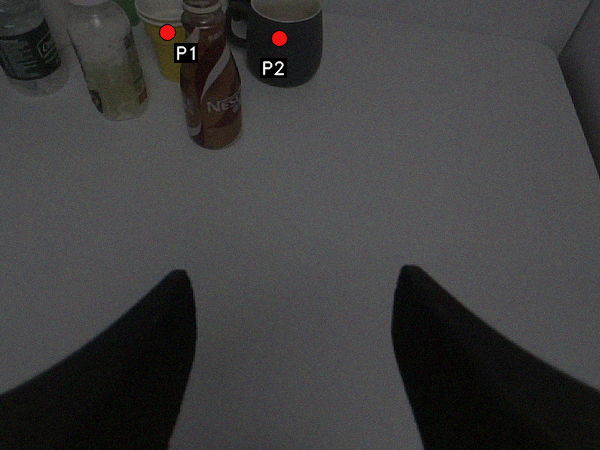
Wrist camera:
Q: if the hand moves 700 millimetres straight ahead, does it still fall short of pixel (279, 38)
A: no
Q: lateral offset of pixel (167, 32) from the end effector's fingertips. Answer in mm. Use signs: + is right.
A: -127
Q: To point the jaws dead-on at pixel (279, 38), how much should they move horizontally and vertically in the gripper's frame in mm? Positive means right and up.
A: [-11, 34]
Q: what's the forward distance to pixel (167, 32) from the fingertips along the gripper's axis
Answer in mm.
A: 415
